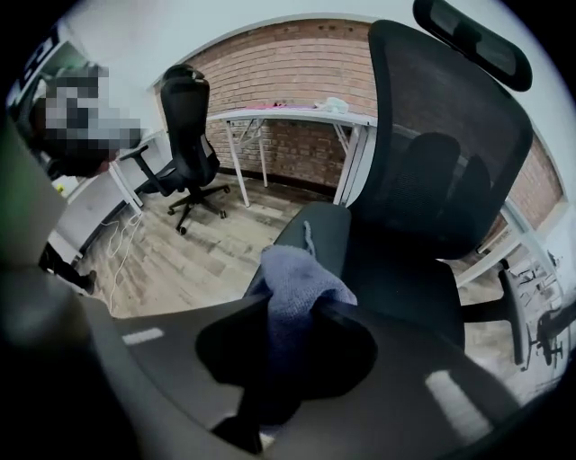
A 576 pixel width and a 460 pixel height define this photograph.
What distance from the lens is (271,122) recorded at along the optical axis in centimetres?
96.1

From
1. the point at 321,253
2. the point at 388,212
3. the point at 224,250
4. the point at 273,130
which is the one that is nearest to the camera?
the point at 321,253

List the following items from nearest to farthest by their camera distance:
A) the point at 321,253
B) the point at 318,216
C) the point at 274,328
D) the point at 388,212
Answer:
1. the point at 274,328
2. the point at 321,253
3. the point at 318,216
4. the point at 388,212

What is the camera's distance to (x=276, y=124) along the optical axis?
0.962 meters

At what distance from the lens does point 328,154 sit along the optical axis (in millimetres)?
1006

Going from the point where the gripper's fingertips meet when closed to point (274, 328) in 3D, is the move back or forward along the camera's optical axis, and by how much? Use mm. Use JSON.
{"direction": "back", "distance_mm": 28}

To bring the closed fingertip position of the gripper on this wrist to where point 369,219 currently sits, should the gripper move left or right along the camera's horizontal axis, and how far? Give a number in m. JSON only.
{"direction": "right", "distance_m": 0.213}

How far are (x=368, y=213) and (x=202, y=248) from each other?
39.94 inches

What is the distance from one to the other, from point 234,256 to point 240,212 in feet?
1.392

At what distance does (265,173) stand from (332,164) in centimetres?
62.3

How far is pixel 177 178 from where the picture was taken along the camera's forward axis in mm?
683

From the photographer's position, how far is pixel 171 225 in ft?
3.328

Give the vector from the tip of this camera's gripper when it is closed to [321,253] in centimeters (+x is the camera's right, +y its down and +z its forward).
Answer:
(4.0, -2.8, 3.6)

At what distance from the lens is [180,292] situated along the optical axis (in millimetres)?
668

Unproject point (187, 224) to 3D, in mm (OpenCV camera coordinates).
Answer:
(-897, -55, 1022)

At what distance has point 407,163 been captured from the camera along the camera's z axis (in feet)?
0.705

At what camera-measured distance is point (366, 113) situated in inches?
26.74

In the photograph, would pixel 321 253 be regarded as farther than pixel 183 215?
No

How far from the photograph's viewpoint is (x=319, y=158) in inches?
41.84

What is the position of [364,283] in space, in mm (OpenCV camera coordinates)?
(176, 128, 294)

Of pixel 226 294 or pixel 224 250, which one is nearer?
pixel 226 294

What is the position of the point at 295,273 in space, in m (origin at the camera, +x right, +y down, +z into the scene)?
(0.004, 0.031, 0.097)

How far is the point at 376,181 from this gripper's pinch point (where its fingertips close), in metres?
0.294

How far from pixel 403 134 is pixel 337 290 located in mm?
319

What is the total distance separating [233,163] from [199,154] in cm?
77.3

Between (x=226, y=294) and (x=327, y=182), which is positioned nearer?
(x=226, y=294)

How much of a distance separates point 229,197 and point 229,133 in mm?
671
